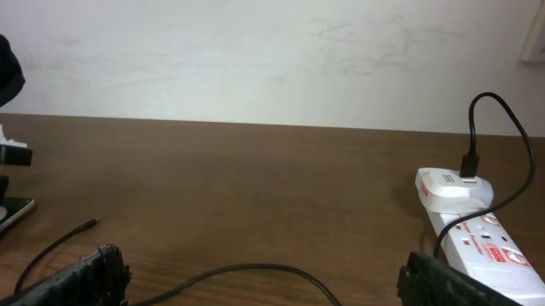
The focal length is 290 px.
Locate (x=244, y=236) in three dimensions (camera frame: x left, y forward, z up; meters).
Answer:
(0.033, 0.342, -0.098)

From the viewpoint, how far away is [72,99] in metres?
0.68

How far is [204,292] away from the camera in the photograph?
10.92 inches

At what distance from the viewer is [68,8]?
58.1cm

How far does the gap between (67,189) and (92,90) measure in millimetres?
317

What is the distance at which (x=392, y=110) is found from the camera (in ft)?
1.89

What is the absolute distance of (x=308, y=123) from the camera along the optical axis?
0.62 metres

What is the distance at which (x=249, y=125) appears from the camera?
0.63 m

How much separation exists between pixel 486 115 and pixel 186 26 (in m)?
0.59

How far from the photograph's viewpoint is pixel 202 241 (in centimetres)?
33.6

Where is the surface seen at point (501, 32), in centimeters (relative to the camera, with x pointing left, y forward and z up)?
(-37.5, 48.6, 19.9)

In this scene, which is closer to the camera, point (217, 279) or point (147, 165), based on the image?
point (217, 279)

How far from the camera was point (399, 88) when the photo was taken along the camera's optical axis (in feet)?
1.81

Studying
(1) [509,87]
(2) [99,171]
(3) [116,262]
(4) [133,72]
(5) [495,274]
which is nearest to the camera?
(3) [116,262]

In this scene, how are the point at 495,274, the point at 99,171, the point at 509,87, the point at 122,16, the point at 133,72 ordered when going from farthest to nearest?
the point at 133,72 → the point at 122,16 → the point at 509,87 → the point at 99,171 → the point at 495,274

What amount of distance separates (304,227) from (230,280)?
110 millimetres

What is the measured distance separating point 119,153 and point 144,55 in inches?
8.45

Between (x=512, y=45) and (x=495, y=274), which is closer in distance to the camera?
(x=495, y=274)

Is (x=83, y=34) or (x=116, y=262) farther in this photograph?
(x=83, y=34)

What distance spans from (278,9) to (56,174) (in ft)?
1.54

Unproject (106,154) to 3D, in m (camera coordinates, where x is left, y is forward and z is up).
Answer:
(0.303, 0.527, -0.003)

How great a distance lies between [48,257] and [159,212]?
0.411ft

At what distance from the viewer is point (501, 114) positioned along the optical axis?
55.0 cm
